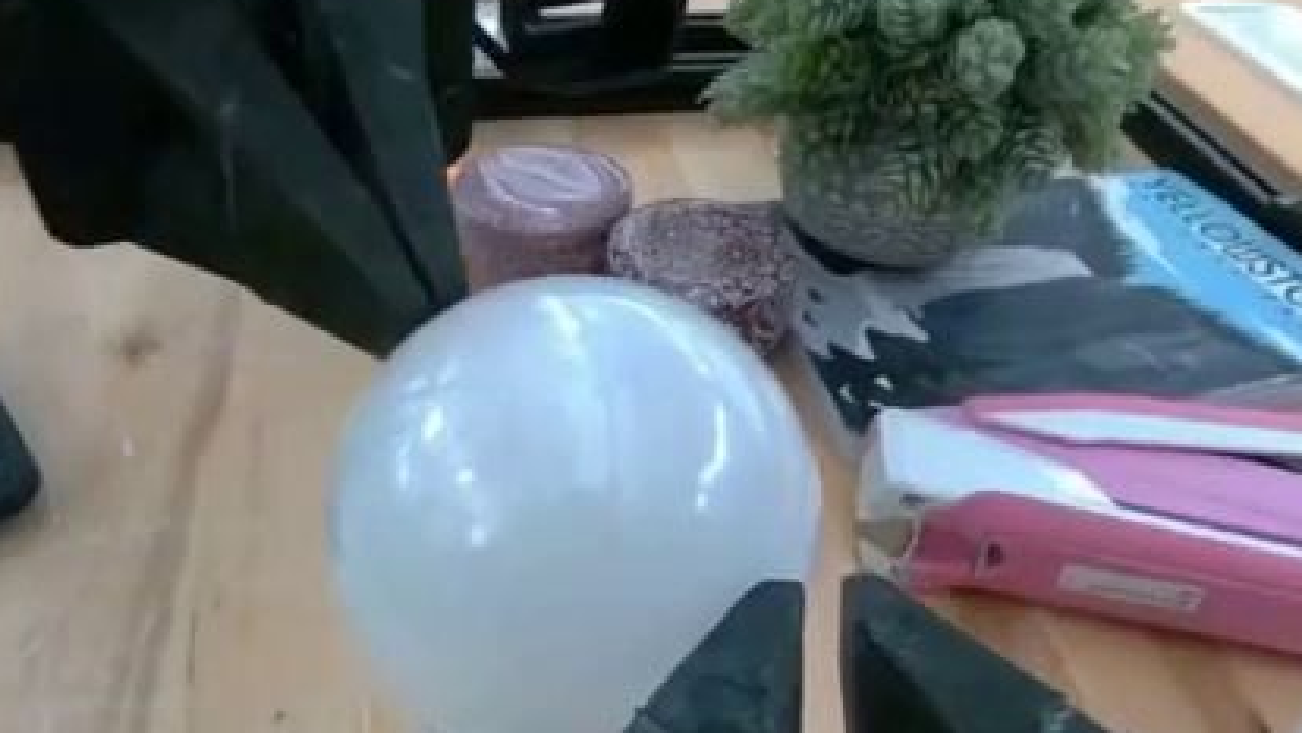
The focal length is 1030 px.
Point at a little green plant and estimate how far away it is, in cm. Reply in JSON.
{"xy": [957, 42], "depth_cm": 29.1}
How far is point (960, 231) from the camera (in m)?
0.345
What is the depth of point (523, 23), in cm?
21.3
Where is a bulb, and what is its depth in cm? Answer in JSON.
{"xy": [580, 486], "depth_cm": 10.4}
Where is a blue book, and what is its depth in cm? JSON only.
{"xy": [1133, 294], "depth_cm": 38.8}
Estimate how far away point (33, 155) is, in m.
0.149
